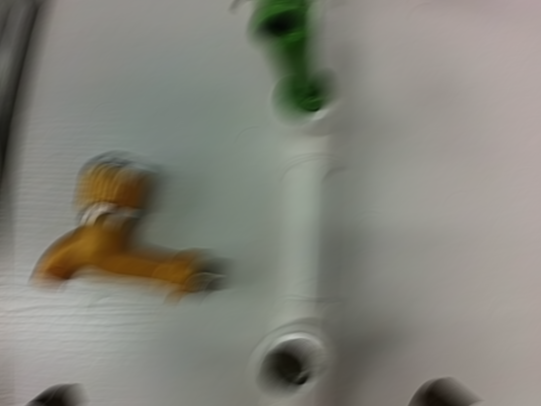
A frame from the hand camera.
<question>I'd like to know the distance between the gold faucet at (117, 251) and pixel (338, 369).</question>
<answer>Best guess: 163 millimeters.</answer>
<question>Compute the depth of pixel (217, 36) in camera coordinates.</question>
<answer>That's 296 millimeters.</answer>
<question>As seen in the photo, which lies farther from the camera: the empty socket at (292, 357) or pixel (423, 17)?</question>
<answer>I'd go with pixel (423, 17).</answer>
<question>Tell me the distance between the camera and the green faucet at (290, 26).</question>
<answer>156 millimeters or so.</answer>
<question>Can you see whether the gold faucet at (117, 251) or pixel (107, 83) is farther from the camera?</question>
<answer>Pixel (107, 83) sits farther back.</answer>
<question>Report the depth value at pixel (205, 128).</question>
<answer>It's roughly 278 millimeters from the lens.</answer>
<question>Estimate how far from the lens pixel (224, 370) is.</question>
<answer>Approximately 245 millimeters.</answer>
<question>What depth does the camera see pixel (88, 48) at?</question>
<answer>Around 273 millimeters.</answer>
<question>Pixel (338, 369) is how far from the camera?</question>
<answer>About 260 millimeters.</answer>
